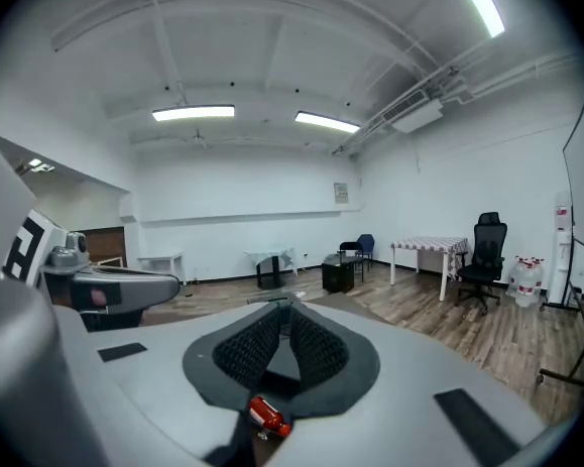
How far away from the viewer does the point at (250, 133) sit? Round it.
Looks like 3.1 metres.
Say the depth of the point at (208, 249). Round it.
3.3 metres from the camera.
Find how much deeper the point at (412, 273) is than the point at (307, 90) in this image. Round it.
by 0.7 metres
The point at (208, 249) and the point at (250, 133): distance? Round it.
Just about 2.9 metres.
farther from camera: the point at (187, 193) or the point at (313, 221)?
The point at (313, 221), I'd say.
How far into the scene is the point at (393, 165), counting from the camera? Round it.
3.2 metres, roughly.
